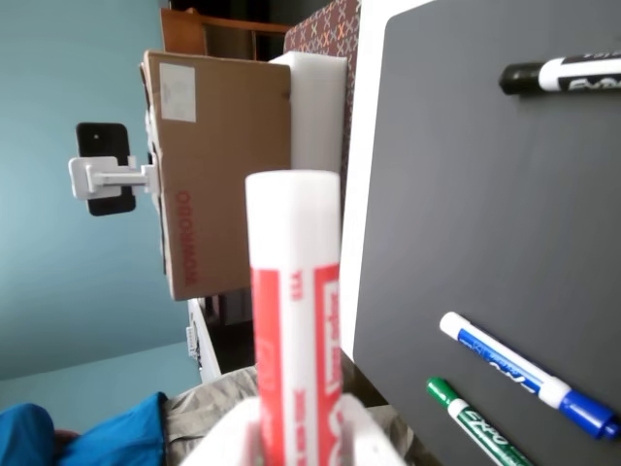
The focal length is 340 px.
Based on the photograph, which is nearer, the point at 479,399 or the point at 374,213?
the point at 479,399

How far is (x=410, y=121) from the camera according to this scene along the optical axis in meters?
0.306

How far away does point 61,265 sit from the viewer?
262.7 centimetres

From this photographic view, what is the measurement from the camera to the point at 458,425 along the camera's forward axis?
0.979 ft

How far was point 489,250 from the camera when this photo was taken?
9.72 inches

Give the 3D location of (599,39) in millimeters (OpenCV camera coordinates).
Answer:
(146, -100, 164)

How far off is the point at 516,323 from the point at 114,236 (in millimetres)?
2990

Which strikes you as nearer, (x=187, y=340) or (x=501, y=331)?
(x=501, y=331)

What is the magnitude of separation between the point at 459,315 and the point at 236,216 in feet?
1.631

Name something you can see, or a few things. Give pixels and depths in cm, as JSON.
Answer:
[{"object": "mat", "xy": [485, 195], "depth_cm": 24.2}]

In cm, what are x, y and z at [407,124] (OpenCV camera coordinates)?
(9.1, -10.4, 31.2)

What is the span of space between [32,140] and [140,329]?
1.704 meters

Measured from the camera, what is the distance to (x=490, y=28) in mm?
219

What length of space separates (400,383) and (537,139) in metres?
0.284

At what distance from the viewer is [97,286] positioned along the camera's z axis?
109.29 inches

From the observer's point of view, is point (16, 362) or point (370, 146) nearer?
point (370, 146)

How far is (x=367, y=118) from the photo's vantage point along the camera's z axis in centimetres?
36.9

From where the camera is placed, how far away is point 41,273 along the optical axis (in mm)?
2590
